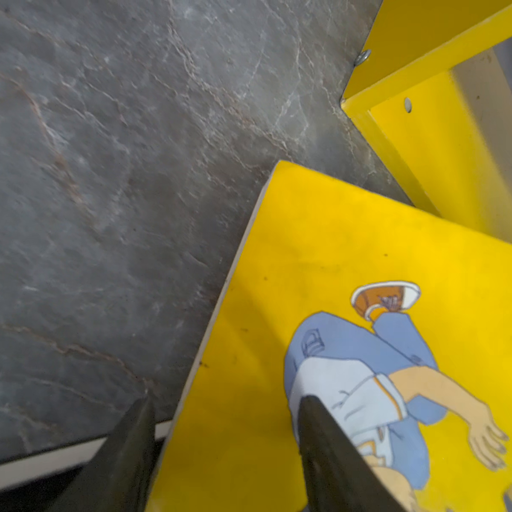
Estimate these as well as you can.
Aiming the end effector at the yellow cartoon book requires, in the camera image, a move up.
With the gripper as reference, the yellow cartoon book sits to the right.
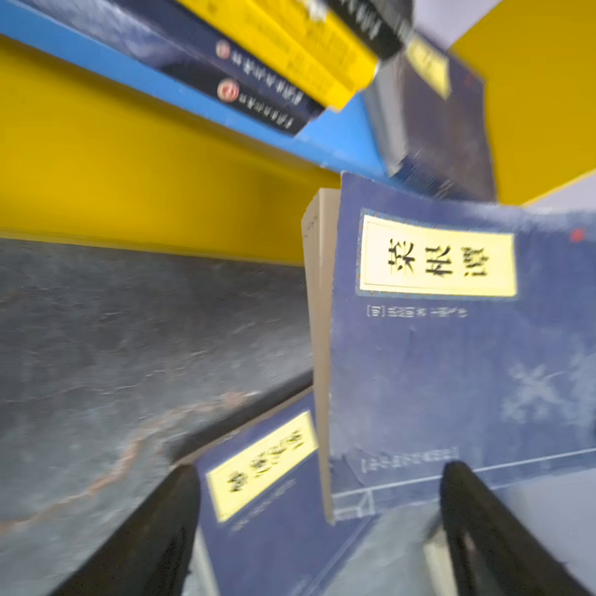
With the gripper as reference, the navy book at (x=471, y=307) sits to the right.
